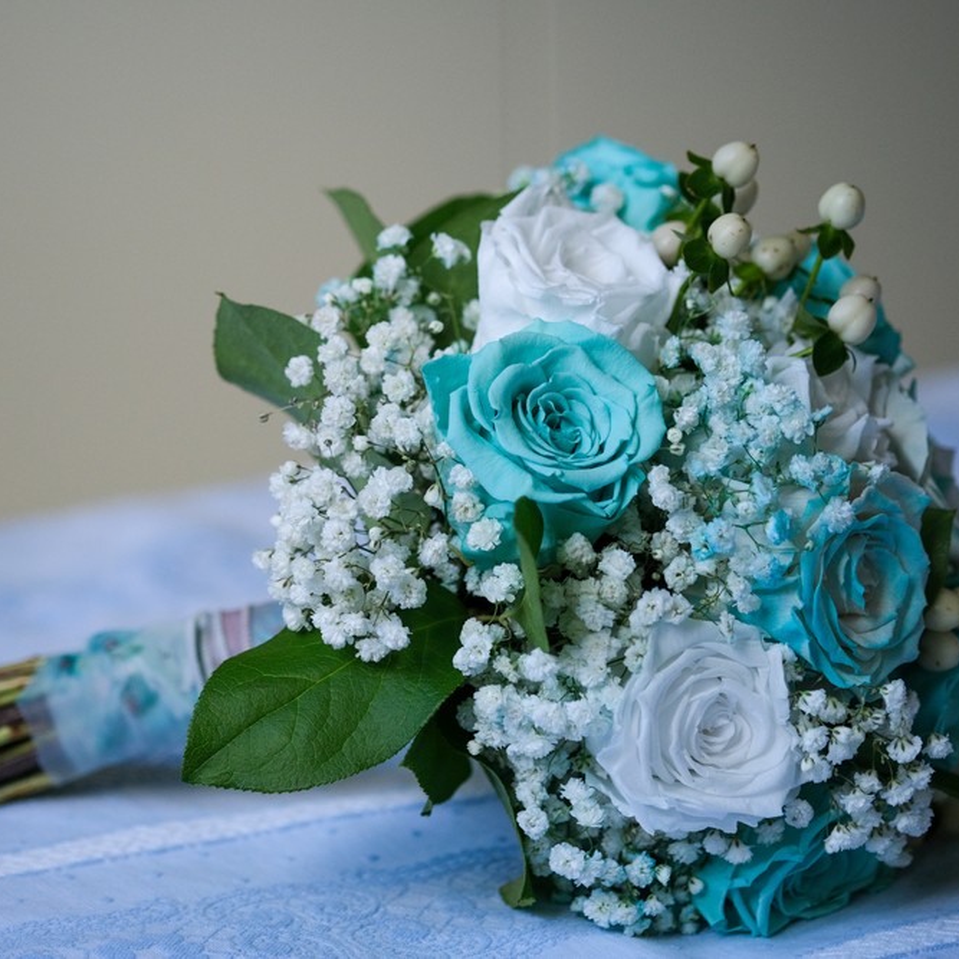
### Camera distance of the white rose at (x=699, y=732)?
41.2 cm.

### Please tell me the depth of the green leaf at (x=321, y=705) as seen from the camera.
41.7 cm.

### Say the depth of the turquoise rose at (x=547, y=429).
40.7 cm.

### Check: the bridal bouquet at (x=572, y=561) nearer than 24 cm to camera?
No.

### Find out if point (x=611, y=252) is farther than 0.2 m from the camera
Yes.

